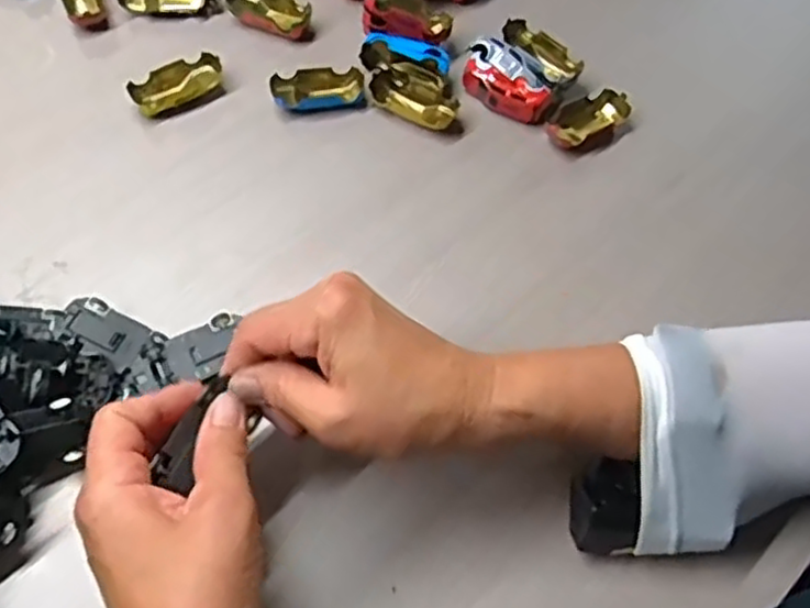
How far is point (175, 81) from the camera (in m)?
0.521
